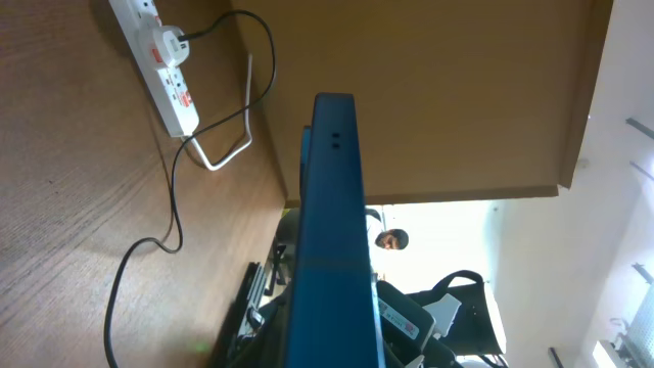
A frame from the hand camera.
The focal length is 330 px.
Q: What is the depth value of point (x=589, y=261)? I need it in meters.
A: 2.932 m.
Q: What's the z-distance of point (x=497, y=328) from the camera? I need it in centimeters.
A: 26.3 cm.
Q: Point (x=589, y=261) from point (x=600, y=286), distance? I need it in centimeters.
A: 35.4 cm.
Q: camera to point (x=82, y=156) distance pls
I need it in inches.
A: 13.9 in.
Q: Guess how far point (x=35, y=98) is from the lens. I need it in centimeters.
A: 31.2 cm.
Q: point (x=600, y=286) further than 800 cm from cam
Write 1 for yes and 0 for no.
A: 0
